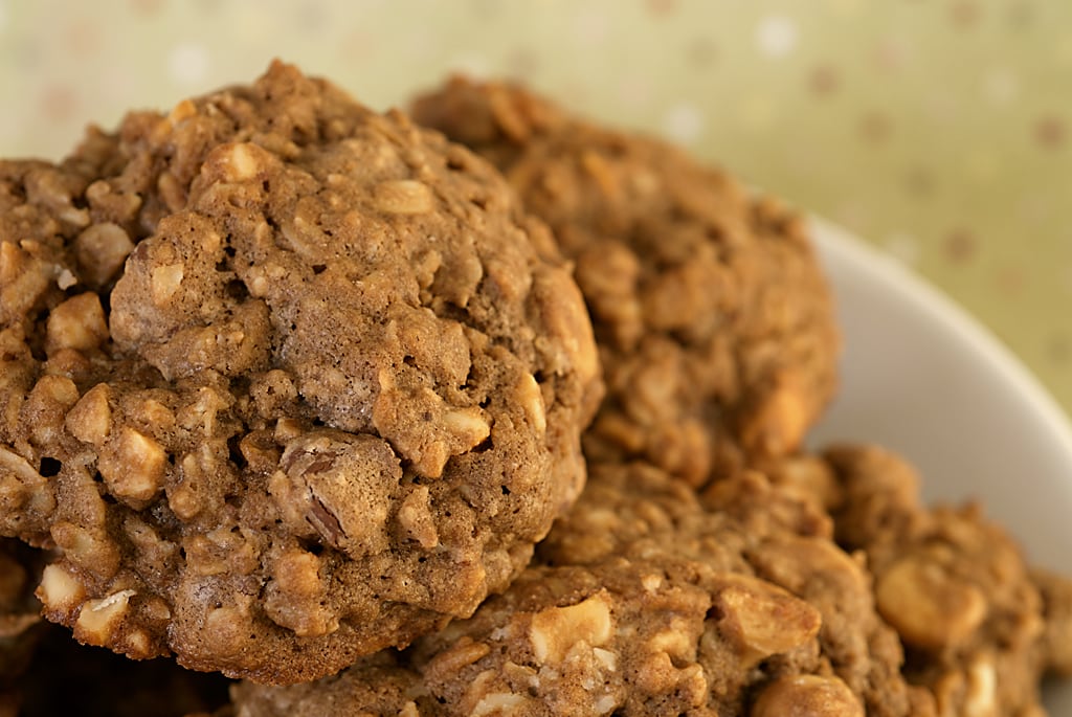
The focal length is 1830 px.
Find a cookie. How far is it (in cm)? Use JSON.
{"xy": [651, 620], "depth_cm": 17.2}
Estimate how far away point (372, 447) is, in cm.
15.9
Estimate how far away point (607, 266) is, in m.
0.209
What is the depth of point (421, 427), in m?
0.161
